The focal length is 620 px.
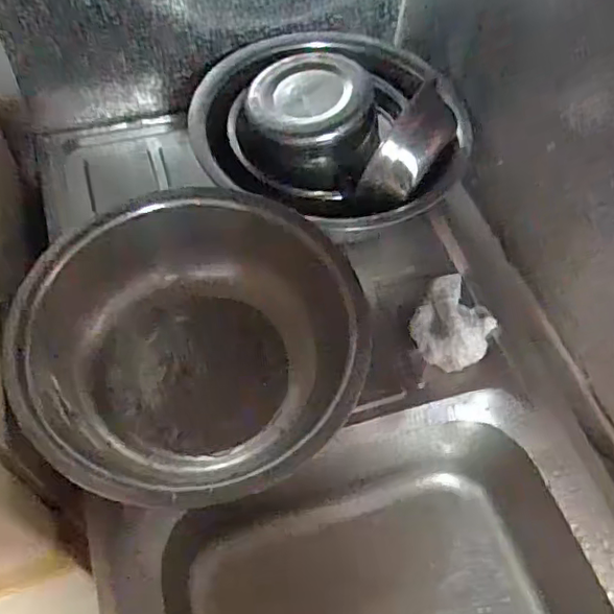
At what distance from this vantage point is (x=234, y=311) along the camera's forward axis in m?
0.71

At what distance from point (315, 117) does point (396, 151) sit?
0.351ft

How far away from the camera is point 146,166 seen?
2.817 ft

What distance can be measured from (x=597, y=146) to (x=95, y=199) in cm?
60.4

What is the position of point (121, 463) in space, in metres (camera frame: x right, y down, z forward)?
(-0.177, 0.149, 0.596)

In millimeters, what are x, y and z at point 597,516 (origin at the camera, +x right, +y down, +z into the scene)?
(291, 209, 623)

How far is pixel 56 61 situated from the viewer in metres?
0.80

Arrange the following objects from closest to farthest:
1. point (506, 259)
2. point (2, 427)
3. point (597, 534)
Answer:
point (2, 427)
point (597, 534)
point (506, 259)

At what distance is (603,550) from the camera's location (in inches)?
24.15

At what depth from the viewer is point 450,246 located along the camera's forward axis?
2.636 feet

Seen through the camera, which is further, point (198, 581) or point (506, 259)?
point (506, 259)

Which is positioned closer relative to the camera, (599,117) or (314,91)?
(599,117)

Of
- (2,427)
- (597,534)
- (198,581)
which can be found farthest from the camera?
(198,581)

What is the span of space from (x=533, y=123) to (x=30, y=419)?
1.937ft

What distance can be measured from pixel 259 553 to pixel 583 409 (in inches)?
16.23

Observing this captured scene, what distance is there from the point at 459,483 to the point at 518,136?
417 mm

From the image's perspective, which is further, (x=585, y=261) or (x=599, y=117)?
(x=585, y=261)

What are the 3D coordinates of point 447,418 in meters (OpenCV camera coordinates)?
(0.156, 0.124, 0.693)

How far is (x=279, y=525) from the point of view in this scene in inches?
30.14

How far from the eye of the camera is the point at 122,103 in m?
0.88

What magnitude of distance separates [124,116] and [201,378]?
0.43 m

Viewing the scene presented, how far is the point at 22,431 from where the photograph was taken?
1.806 feet

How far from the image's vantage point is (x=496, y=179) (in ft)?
2.52
